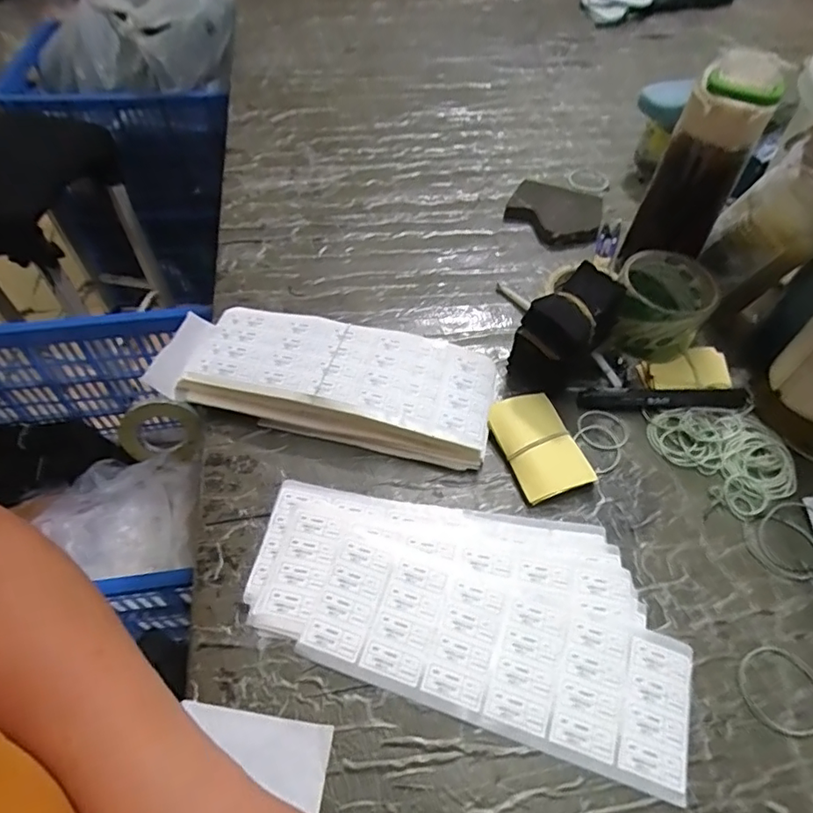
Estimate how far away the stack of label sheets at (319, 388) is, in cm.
49.4
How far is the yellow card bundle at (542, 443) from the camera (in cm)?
46.8
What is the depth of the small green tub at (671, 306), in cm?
52.5
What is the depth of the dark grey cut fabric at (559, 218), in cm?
65.5
